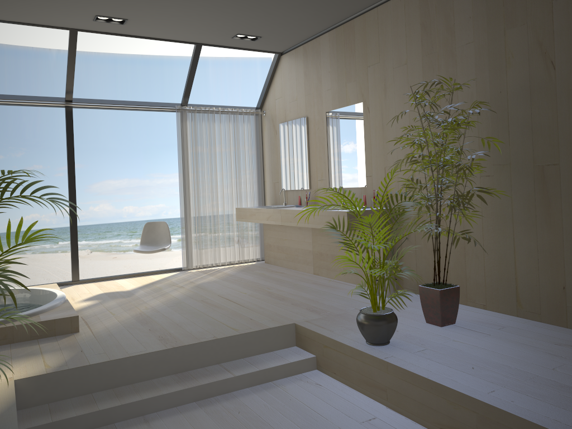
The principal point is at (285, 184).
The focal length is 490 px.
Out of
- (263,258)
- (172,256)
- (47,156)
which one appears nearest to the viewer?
(263,258)

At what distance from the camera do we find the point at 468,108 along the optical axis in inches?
154

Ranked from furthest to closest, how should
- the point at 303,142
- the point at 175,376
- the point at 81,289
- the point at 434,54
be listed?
the point at 303,142
the point at 81,289
the point at 434,54
the point at 175,376

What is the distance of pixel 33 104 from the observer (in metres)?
5.51

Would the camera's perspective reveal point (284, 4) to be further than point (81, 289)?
No

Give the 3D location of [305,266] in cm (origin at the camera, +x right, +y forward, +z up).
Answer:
(23, 581, -96)

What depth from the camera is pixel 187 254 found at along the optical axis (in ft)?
20.7

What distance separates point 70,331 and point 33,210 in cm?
1249

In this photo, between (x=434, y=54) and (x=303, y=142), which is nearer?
(x=434, y=54)

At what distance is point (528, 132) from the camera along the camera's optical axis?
137 inches

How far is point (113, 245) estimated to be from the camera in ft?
51.3

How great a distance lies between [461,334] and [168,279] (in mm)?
3554

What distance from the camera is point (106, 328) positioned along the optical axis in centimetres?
376

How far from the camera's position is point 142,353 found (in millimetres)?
3132

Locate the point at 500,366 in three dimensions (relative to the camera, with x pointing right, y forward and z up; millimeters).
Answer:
(1154, 2663, -977)

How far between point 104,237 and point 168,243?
35.1 ft

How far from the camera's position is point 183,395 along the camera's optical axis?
2961mm

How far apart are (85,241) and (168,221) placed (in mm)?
2592

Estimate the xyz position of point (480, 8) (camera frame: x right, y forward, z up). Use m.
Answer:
(1.48, 3.78, 1.35)

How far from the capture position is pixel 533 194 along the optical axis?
3.45m

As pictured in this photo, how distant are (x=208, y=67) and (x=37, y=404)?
1482 cm

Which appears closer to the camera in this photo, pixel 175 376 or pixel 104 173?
pixel 175 376

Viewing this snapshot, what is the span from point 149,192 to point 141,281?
10.7 metres
